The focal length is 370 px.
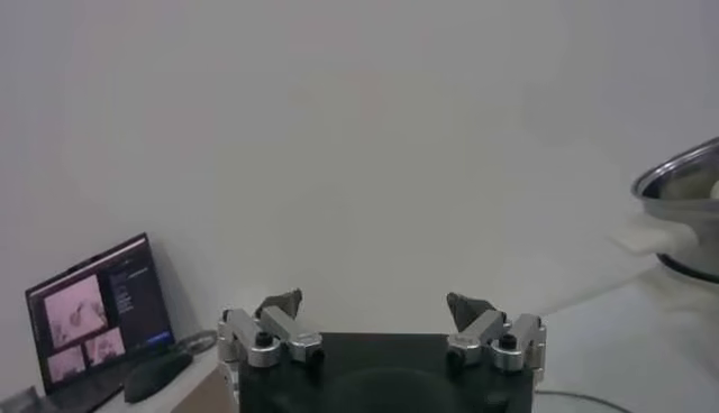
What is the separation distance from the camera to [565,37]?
2.004 ft

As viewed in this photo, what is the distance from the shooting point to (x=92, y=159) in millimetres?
826

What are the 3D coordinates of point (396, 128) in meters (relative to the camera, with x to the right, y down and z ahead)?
(0.067, -0.155, 0.684)

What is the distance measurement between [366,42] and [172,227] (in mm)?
562

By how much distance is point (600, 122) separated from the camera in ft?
2.027

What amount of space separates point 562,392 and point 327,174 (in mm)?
508

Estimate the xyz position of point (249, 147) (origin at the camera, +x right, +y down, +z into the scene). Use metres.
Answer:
(-0.221, -0.131, 0.747)

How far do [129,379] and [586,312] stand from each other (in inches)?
27.88

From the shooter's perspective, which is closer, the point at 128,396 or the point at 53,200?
the point at 128,396

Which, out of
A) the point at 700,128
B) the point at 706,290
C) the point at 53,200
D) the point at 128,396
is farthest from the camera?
the point at 53,200

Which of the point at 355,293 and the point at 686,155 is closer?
the point at 686,155

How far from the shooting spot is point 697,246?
305mm

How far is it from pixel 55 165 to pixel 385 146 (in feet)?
2.520

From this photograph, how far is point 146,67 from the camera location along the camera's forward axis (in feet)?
2.521

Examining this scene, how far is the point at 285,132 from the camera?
728 mm

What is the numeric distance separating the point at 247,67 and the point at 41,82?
503 millimetres

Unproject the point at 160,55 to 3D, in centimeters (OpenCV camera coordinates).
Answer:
(-41.1, -32.4, 75.8)

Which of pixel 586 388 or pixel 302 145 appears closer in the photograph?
pixel 586 388

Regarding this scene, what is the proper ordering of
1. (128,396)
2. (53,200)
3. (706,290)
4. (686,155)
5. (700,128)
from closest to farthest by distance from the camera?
(706,290) < (686,155) < (128,396) < (700,128) < (53,200)

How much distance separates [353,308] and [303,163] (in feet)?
1.003

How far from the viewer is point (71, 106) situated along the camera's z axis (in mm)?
817

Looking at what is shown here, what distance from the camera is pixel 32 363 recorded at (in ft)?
3.098

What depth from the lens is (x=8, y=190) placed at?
885 mm
